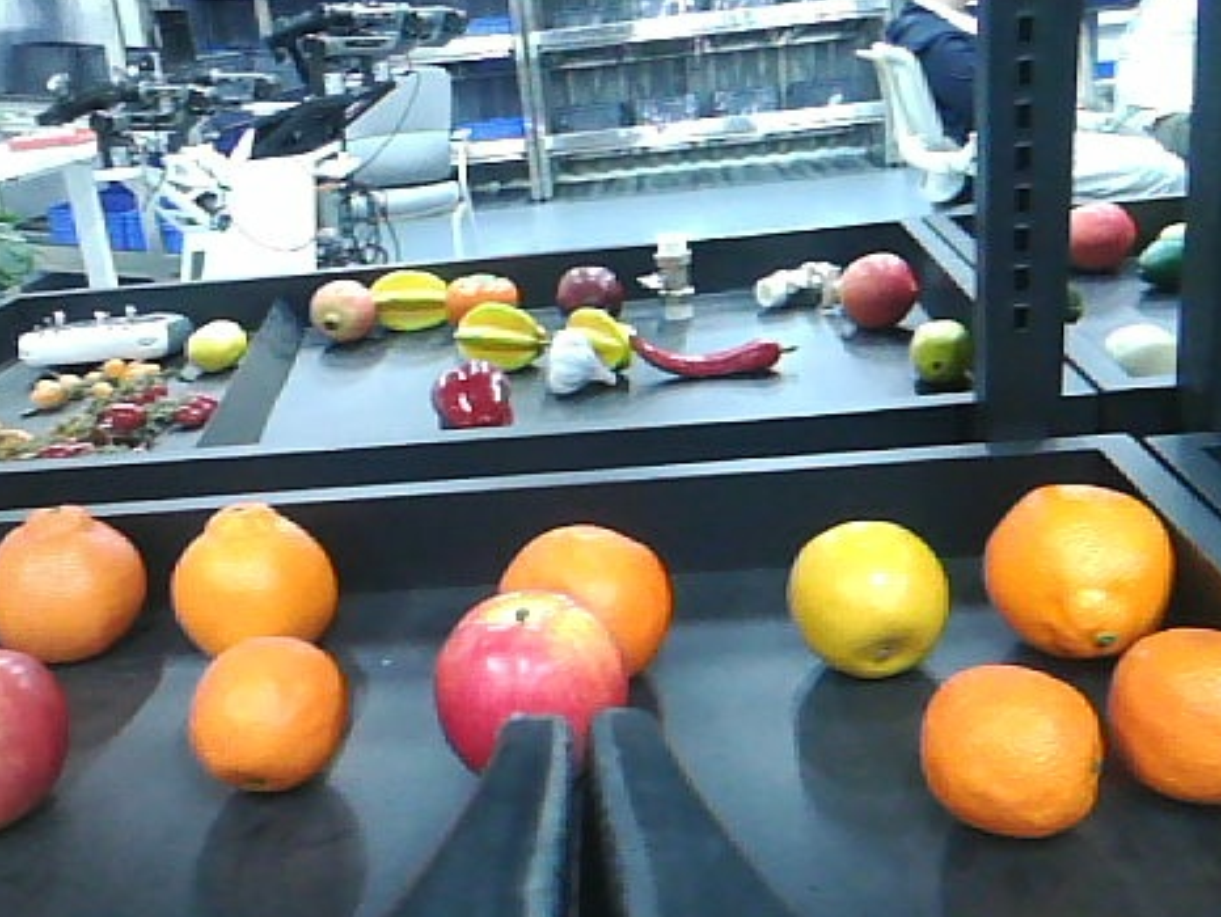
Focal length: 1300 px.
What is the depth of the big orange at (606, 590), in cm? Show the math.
Actual span: about 9.1 cm
Endpoints: (530, 541), (668, 631)
Span in the image = sqrt((668 - 530)^2 + (631 - 541)^2) = 165 px
Distance from the camera = focal length * actual span / span in the image = 1300 * 9.1 / 165 = 71.7 cm
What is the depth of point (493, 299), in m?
1.504
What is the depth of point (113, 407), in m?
1.284
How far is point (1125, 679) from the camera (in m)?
0.578
